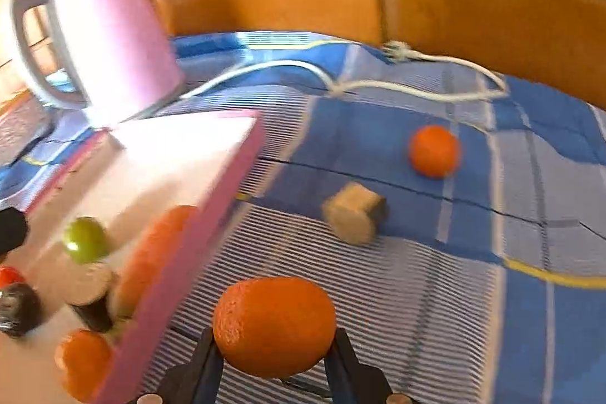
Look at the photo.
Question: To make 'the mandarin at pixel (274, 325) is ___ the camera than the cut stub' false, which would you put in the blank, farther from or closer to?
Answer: farther from

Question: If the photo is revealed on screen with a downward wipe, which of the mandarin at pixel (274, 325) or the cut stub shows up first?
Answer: the cut stub

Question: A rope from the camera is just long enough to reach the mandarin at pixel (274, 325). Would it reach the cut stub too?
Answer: no

